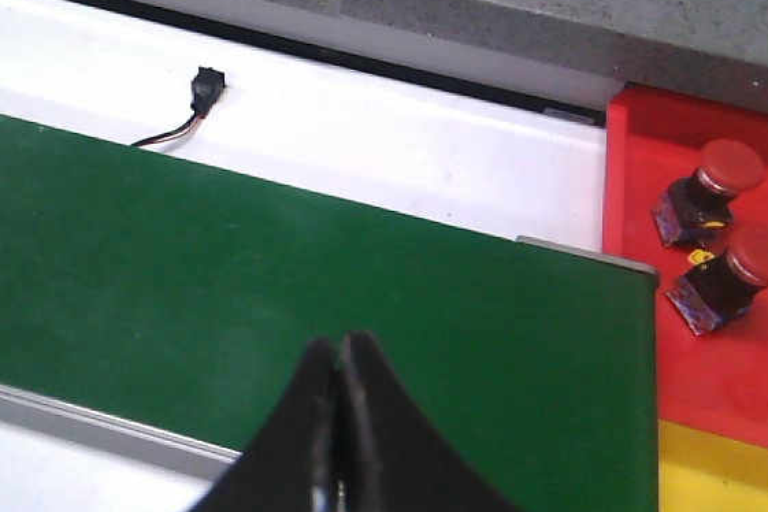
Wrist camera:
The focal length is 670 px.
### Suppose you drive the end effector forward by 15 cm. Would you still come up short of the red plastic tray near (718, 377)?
yep

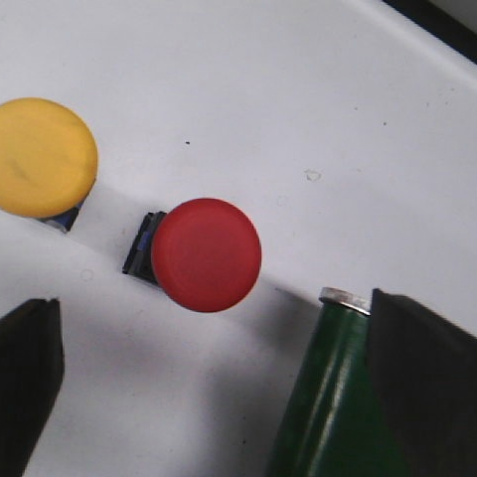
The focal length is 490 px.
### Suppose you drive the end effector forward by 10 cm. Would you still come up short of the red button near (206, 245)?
nope

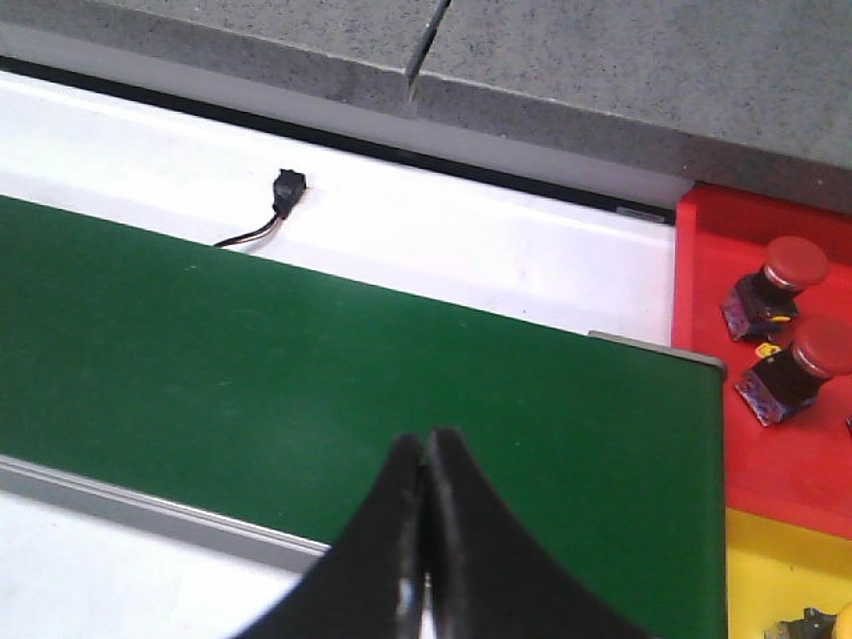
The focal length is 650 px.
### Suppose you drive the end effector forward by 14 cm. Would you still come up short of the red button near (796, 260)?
yep

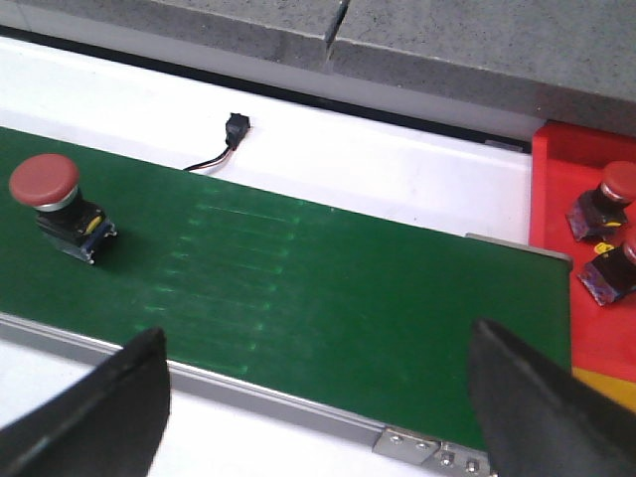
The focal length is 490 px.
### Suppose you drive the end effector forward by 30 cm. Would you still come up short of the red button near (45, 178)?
nope

